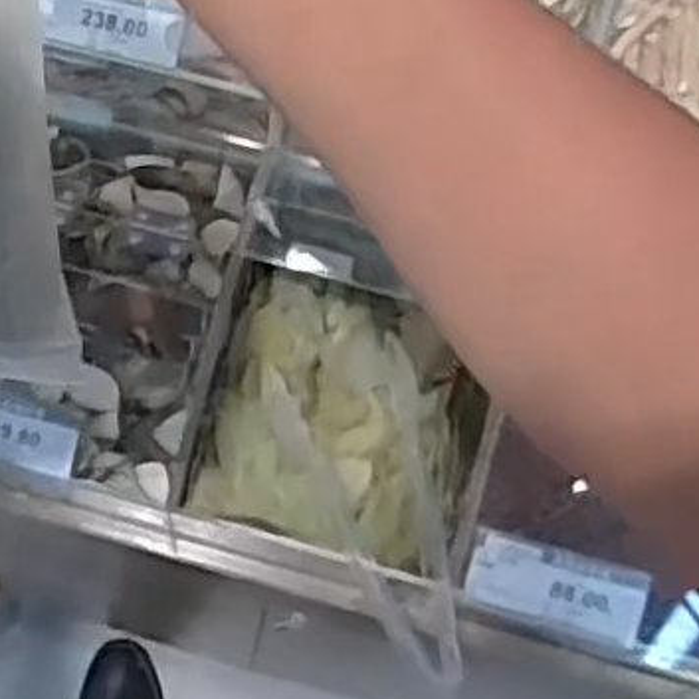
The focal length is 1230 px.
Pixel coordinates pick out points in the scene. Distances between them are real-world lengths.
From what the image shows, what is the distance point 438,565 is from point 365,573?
42mm

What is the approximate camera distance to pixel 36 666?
1.432 meters

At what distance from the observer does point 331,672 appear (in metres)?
1.433

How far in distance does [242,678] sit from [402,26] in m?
1.310

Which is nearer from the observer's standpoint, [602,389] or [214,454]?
[602,389]

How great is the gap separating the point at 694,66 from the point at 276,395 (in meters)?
0.315

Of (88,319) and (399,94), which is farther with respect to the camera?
(88,319)

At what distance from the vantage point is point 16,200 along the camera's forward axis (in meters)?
0.326

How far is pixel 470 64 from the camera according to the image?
255 millimetres

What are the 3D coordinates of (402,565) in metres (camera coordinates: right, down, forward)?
(0.030, 0.126, 0.746)

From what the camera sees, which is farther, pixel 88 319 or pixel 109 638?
pixel 109 638

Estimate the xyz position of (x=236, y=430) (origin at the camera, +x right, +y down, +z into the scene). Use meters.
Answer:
(-0.070, 0.050, 0.762)

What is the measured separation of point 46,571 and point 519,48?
1255 millimetres

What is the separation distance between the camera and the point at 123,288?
729mm

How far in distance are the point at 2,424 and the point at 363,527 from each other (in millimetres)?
223

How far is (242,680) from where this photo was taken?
1.475 metres

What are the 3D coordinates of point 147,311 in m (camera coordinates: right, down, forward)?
(-0.121, -0.022, 0.732)

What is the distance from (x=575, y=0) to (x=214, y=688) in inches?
39.83

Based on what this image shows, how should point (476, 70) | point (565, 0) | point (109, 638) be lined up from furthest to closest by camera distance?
point (109, 638) → point (565, 0) → point (476, 70)

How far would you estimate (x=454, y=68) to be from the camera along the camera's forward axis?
0.255m

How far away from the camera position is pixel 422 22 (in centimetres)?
25.2

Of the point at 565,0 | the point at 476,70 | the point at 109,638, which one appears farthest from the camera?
the point at 109,638

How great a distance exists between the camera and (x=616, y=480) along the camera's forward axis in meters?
0.289
